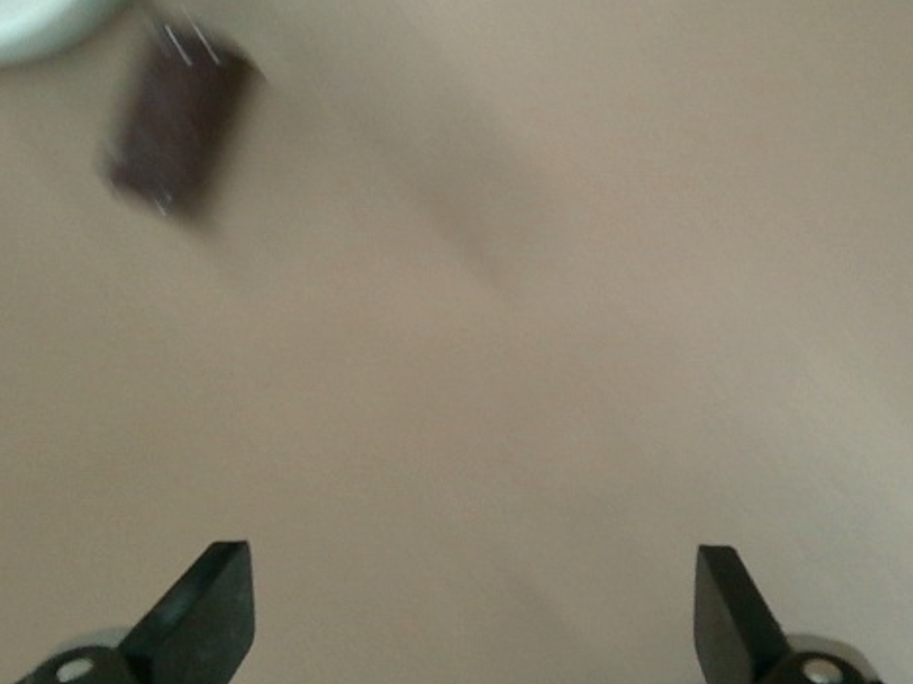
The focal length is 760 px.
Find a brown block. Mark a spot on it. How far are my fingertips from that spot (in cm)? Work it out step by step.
Where the fingertips would meet: pixel (473, 586), depth: about 16.4 cm
Brown block: pixel (175, 138), depth: about 25.5 cm
Ahead = object depth - fingertip depth = 25.5 - 16.4 = 9.1 cm
Right of the fingertips: about -10.7 cm
Down from the fingertips: about -11.8 cm
Distance = sqrt(ahead^2 + right^2 + down^2) = sqrt(9.1^2 + (-10.7)^2 + (-11.8)^2) = 18.3 cm
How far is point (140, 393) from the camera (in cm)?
29.2
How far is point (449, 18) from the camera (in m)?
0.262
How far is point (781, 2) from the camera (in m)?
0.255
